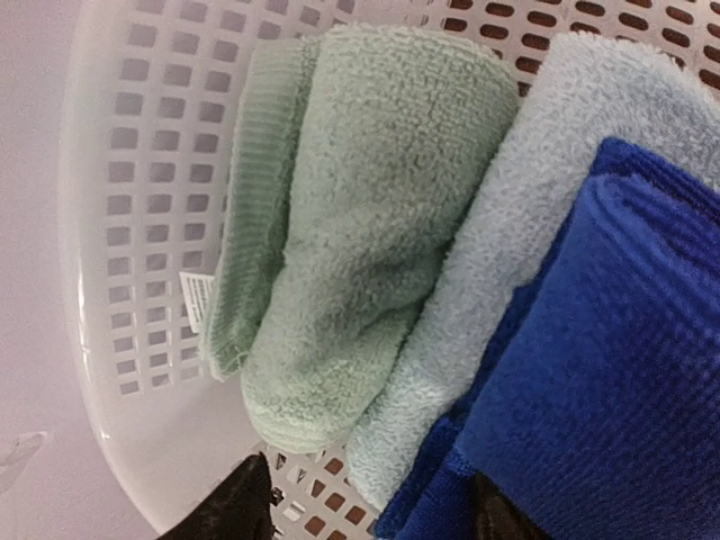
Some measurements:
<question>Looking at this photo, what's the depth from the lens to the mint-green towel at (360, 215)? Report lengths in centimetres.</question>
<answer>about 9.1 centimetres</answer>
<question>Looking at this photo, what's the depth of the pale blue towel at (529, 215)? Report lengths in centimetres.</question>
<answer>about 7.4 centimetres</answer>
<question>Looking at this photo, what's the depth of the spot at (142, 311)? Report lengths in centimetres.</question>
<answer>about 11.9 centimetres</answer>
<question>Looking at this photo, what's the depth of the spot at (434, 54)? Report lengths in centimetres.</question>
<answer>about 7.3 centimetres</answer>
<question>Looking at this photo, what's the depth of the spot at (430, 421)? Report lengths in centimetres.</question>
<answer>about 10.3 centimetres</answer>
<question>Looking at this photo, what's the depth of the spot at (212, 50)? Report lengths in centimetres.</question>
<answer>about 9.7 centimetres</answer>
